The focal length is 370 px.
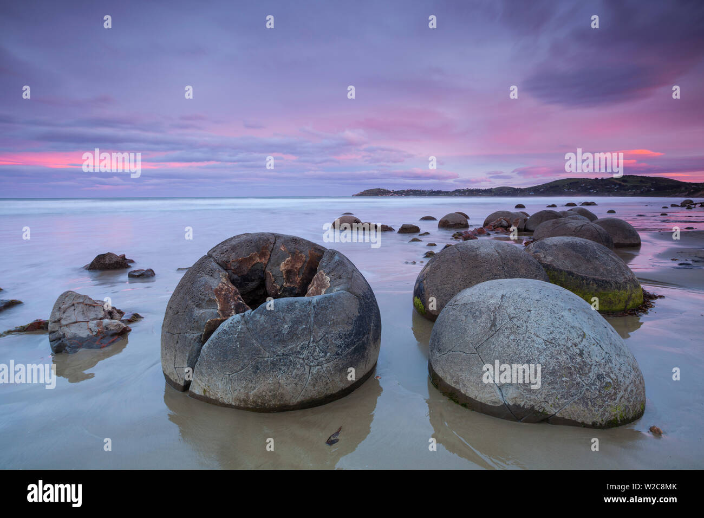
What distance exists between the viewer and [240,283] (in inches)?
175

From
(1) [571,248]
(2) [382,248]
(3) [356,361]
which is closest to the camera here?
(3) [356,361]

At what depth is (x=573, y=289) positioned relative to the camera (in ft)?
19.3

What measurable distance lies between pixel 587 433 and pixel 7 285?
10.9 meters

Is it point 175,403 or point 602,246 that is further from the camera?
point 602,246

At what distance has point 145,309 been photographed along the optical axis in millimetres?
6465

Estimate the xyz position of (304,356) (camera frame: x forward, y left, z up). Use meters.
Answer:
(3.23, 0.42, -0.86)

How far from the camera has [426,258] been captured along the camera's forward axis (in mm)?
11156

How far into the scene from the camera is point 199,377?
340 cm

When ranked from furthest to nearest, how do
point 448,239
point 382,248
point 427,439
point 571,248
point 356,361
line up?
point 448,239, point 382,248, point 571,248, point 356,361, point 427,439

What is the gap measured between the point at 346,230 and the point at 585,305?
17357 mm

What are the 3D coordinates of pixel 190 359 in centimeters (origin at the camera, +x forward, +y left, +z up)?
(356, 158, -98)

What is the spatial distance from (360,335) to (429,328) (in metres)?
2.23

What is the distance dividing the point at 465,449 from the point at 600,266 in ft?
15.1

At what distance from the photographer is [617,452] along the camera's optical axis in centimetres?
276

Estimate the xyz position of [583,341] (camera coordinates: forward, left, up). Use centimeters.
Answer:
(308, -195, -70)

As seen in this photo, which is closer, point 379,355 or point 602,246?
point 379,355

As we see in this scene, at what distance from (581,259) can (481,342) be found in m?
3.84

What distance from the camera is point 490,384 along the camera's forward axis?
3162 millimetres

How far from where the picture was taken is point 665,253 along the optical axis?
11.5 m

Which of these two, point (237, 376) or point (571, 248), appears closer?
point (237, 376)

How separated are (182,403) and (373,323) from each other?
2021 mm

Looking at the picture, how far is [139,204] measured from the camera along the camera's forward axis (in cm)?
6266
